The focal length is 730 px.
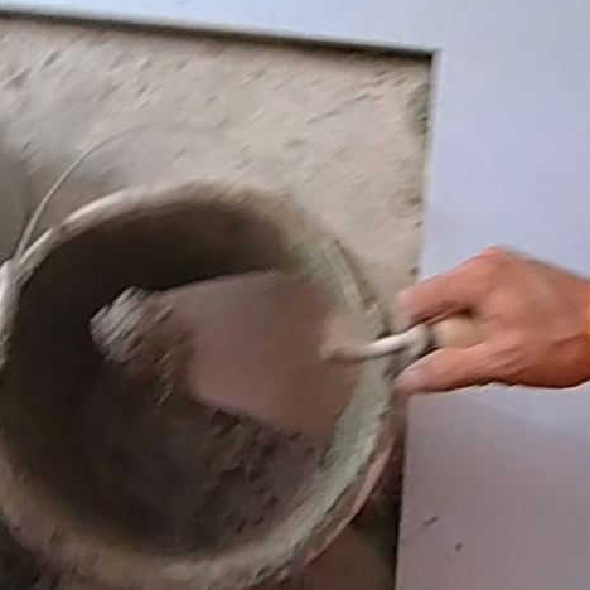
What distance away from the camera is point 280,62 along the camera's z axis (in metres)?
0.814

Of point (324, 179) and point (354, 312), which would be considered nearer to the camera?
point (354, 312)

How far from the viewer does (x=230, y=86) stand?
80.4 centimetres

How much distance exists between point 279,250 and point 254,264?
0.027 m

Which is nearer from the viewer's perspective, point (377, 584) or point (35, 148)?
point (377, 584)

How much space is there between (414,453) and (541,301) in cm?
26.1

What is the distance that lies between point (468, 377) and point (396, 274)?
1.034ft

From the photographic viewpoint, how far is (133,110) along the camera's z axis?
0.788 meters

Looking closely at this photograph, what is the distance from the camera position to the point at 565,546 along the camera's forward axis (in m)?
0.622

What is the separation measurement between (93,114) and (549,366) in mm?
574

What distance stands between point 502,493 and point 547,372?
262 mm

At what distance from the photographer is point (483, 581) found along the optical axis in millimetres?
607

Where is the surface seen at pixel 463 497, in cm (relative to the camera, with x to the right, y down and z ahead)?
(14.0, 16.9, 62.4)

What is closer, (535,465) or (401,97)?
(535,465)

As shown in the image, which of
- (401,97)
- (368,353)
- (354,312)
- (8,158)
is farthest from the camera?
(401,97)

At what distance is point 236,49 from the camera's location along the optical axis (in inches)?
32.65

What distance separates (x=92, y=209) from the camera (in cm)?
53.5

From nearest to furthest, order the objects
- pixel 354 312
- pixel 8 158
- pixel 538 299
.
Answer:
1. pixel 538 299
2. pixel 354 312
3. pixel 8 158

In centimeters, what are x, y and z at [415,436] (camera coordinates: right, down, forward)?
(10.2, 12.1, 63.3)

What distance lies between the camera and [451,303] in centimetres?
42.8

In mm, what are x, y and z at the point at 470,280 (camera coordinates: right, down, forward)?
(100, -8, 423)

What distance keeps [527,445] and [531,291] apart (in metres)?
0.270

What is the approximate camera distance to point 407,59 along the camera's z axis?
2.673 ft
